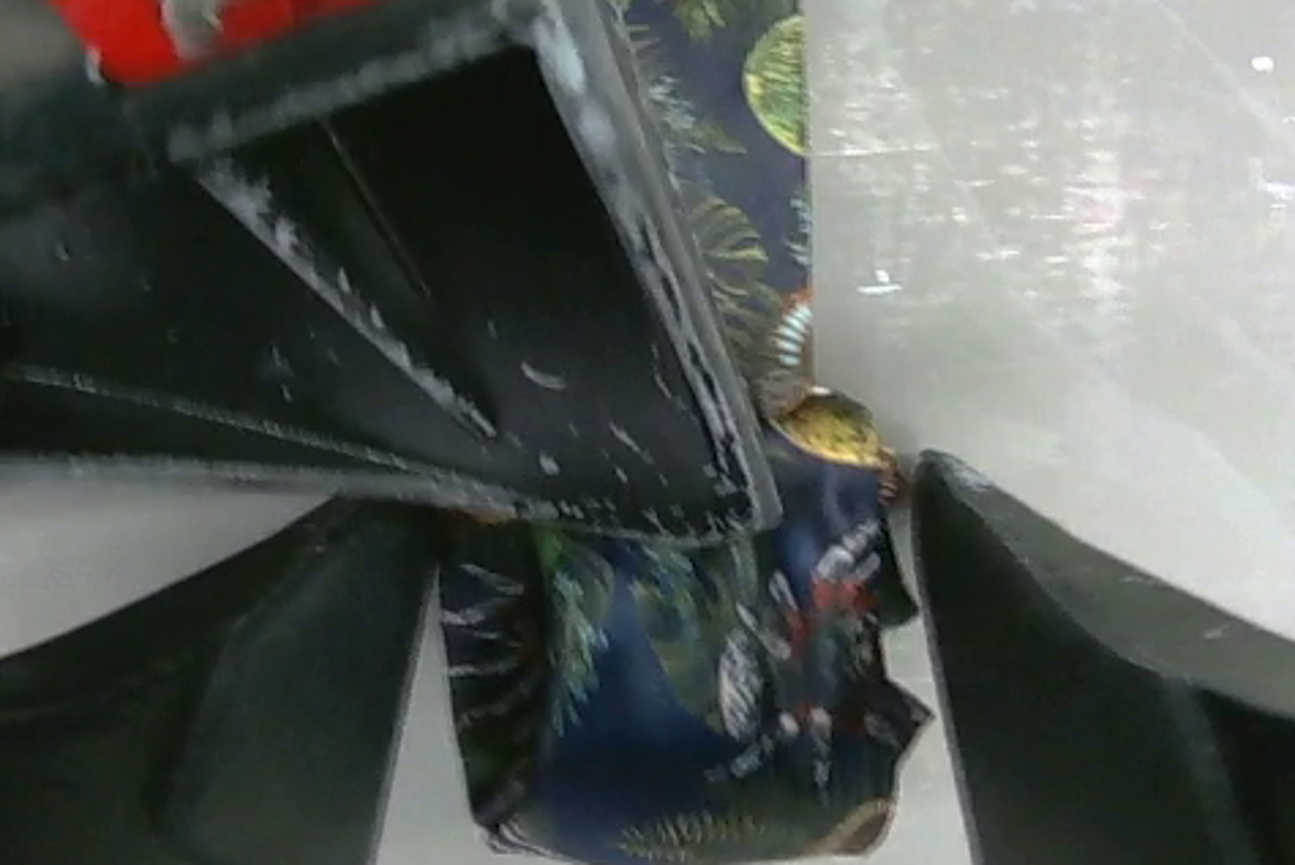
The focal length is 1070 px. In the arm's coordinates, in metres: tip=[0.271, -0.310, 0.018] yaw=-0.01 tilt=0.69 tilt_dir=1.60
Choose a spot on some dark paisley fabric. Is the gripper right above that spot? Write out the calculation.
Dark paisley fabric: at (677, 710)
Where the gripper would land: (669, 482)
Gap right in the image ≈ 0.003 m
Gap up in the image ≈ -0.015 m
Image right, in the arm's axes = (cos(yaw), sin(yaw)) = (cos(-0.01), sin(-0.01)) = (1.000, -0.010)
Image up, in the arm's axes = (-sin(yaw), cos(yaw)) = (0.010, 1.000)
Move = gap right · image right + gap up · image up = 0.003 · (1.000, -0.010) + (-0.015) · (0.010, 1.000) = (0.003, -0.015) m
New position = tip + move = (0.271, -0.310) + (0.003, -0.015) = (0.274, -0.325) m
Length of the move = √(0.003² + (-0.015)²) = 0.015 m
Lined up (within 0.02 m)? 0.015 < 0.02, so yes
